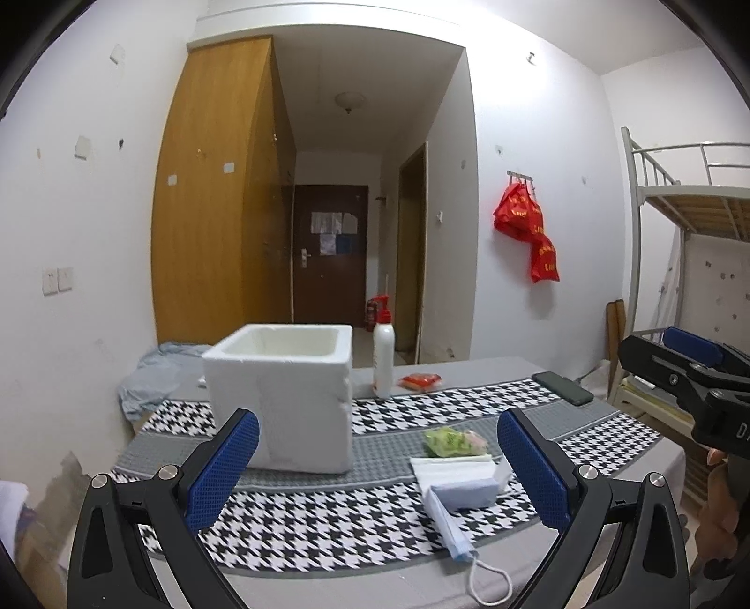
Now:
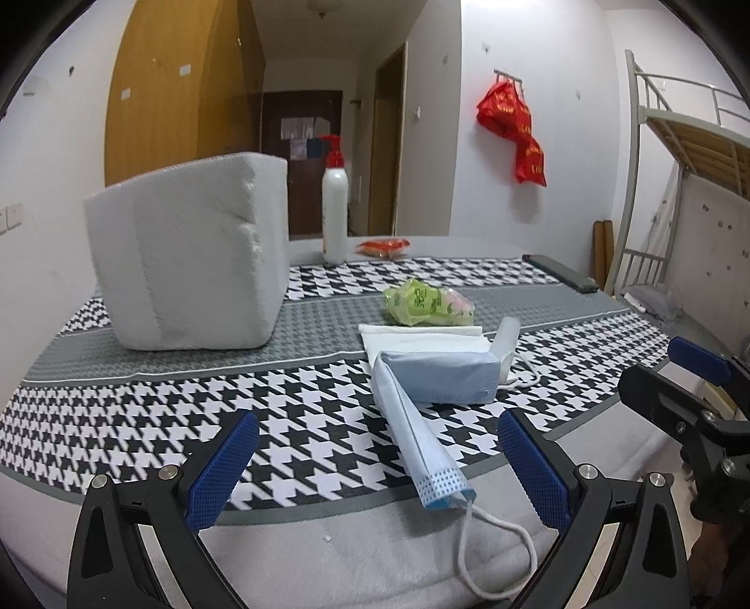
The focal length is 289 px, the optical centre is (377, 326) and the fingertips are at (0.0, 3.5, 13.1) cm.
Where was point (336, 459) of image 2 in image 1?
[404, 540]
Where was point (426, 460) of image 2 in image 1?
[454, 537]
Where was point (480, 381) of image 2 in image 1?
[486, 494]
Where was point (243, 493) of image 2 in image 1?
[353, 559]
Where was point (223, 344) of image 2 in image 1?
[319, 470]
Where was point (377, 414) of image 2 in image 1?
[425, 515]
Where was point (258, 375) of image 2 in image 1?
[348, 492]
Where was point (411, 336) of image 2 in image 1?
[445, 465]
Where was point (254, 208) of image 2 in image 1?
[349, 393]
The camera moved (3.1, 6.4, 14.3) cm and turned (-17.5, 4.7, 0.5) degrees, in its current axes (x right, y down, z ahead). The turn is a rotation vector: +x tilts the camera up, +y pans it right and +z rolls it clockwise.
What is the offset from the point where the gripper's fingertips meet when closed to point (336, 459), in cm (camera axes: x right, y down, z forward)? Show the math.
Match in image 1: (404, 540)
Lens distortion: too large to triangulate
Depth by eye ≈ 15.2 cm
Right of the camera ≈ -2.3 cm
Down from the camera ≈ 7.7 cm
From the fingertips = (right, down, depth) - fingertips = (-2.3, 7.7, 15.2) - (0.0, 3.5, 13.1) = (-2.3, 4.2, 2.1) cm
Between the fingers? no
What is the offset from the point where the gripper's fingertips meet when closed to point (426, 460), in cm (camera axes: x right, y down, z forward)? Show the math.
Match in image 1: (454, 537)
Lens distortion: too large to triangulate
Depth by eye ≈ 11.3 cm
Right of the camera ≈ 2.1 cm
Down from the camera ≈ 5.7 cm
From the fingertips = (right, down, depth) - fingertips = (2.1, 5.7, 11.3) - (0.0, 3.5, 13.1) = (2.1, 2.2, -1.8) cm
Between the fingers? maybe
